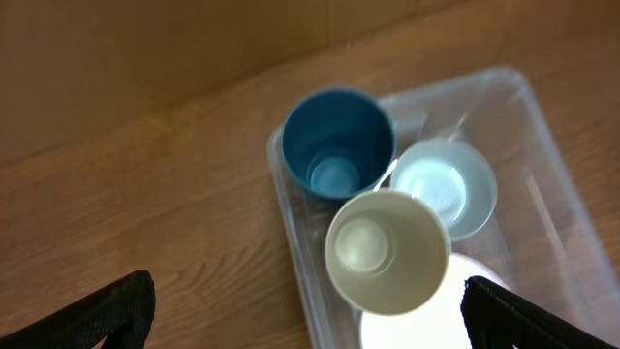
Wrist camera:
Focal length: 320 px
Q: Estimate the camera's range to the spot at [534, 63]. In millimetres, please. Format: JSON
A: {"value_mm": 465}
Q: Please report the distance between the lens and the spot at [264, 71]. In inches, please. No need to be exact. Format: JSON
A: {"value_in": 20}
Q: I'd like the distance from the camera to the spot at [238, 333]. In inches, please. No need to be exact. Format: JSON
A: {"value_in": 16}
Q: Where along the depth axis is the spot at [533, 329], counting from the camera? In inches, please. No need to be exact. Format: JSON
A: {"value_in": 3}
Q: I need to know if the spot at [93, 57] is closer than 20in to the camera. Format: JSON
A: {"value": true}
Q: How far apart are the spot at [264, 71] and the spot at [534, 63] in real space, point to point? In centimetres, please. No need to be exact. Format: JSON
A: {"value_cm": 41}
